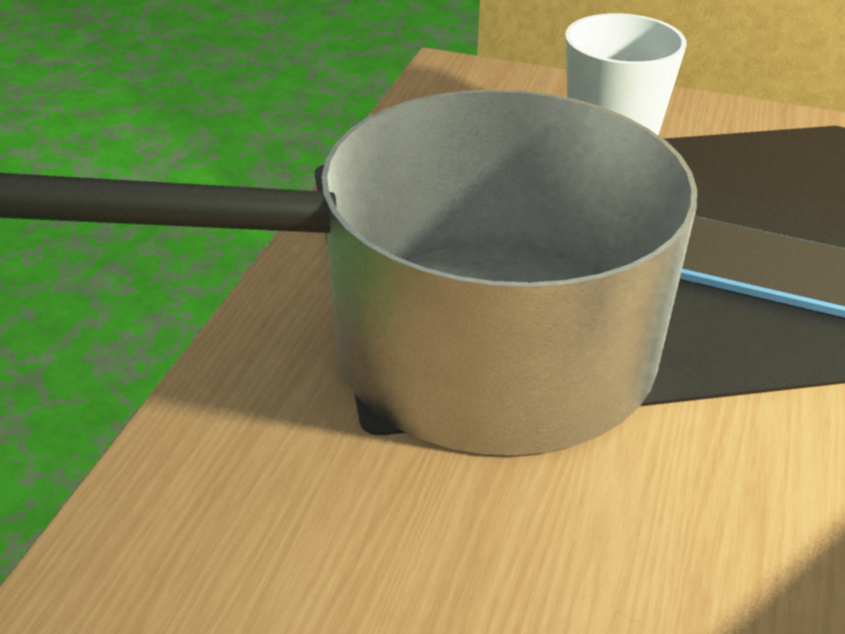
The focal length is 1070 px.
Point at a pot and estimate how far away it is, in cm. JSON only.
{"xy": [472, 220], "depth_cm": 70.4}
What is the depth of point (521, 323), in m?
0.511
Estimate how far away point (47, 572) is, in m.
0.510
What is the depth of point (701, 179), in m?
0.795
